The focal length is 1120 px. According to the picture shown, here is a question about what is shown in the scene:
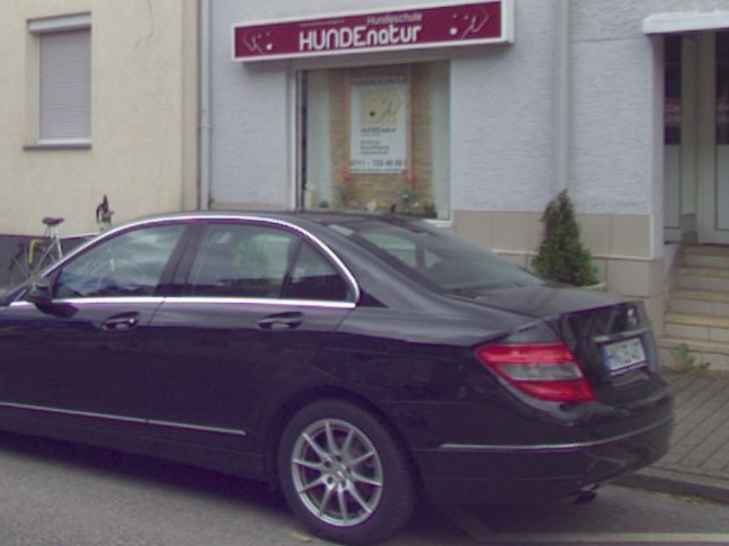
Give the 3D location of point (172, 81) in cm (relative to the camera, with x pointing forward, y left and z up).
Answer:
(1055, 179, 176)

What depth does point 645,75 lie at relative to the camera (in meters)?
8.94

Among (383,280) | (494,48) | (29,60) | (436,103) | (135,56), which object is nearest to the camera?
(383,280)

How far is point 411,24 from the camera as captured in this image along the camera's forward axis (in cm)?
956

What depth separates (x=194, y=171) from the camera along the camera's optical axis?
10756 millimetres

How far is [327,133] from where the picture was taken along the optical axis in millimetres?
10550

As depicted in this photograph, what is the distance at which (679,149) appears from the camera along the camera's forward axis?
9.68 meters

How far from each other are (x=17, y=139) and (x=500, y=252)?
704cm

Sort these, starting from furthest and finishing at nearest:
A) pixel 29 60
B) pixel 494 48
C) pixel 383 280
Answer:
1. pixel 29 60
2. pixel 494 48
3. pixel 383 280

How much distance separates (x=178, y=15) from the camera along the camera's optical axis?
1046 centimetres

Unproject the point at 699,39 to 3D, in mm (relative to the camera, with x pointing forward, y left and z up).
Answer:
(10075, -2671, 1899)

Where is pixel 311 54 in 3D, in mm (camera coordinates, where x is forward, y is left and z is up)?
(10317, 478, 1929)

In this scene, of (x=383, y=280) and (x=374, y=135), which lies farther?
(x=374, y=135)

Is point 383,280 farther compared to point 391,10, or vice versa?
point 391,10

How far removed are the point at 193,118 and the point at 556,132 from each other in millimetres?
3386

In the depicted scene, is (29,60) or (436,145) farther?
(29,60)

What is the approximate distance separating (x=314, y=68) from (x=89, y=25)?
2.51 m

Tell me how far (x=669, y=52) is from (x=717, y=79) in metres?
1.10

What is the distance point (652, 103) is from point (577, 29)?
77cm

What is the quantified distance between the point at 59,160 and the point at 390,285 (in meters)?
7.08

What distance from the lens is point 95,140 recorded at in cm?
1105

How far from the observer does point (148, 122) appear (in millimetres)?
10710

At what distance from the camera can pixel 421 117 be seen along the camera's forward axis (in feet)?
33.1
